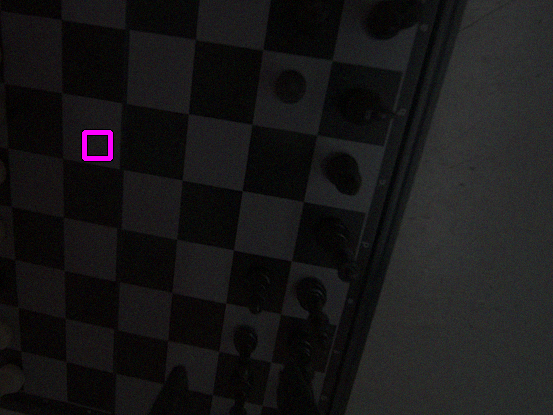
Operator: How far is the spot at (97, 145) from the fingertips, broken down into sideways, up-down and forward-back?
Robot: The move is 5.8 centimetres to the left, 3.6 centimetres up and 8.7 centimetres forward.
